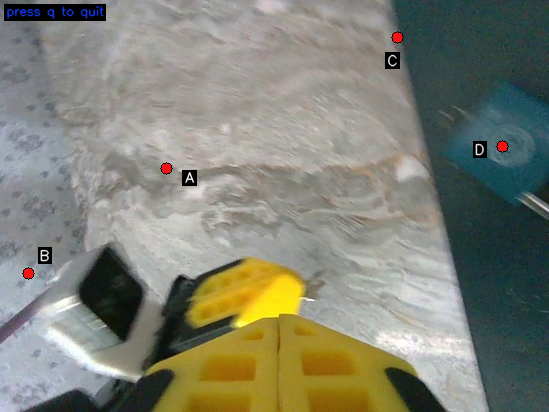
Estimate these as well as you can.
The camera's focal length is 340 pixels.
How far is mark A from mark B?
around 34.9 centimeters
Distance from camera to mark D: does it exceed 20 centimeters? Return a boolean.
false
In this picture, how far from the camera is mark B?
around 54.3 centimeters
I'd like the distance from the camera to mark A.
around 39.3 centimeters
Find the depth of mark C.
around 22.6 centimeters
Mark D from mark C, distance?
around 17.1 centimeters
